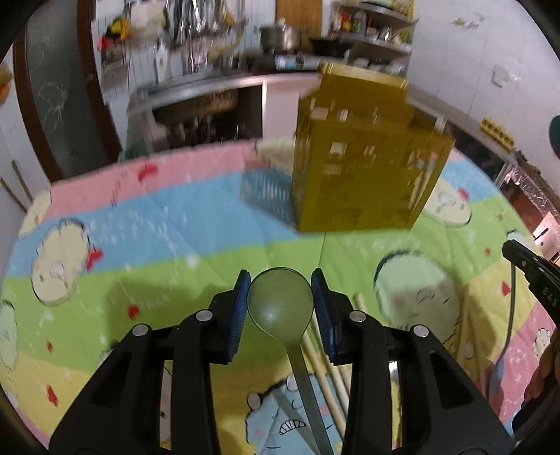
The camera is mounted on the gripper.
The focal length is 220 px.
### What's the z-distance of point <205, 193> from the camera (metres)? Format: JSON
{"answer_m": 0.265}

### From this vantage point, how far off is point <200, 88> (metres)? Format: JSON
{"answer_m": 0.723}

### what's the real distance point <205, 193> to point <203, 120>
Report lengths in metres. Format: JSON
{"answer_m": 1.082}

### What's the range from the camera to point <205, 206> (metres)? Format: JSON
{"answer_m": 0.251}

### Which one's nearer, point <169, 265> or point <157, 301>? Format: JSON
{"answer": "point <157, 301>"}

### Could you estimate how far point <203, 120> is from the camera (metres)? Format: JSON
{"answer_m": 1.116}

